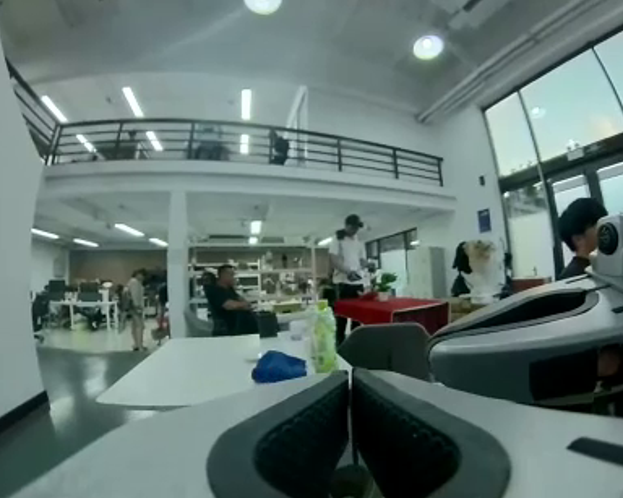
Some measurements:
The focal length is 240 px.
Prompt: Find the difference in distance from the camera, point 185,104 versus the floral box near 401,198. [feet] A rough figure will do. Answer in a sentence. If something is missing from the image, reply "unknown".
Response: unknown

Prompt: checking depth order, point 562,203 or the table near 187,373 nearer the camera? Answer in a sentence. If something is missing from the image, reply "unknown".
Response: In the comparison between point 562,203 and the table near 187,373, the closer to the camera is the table near 187,373.

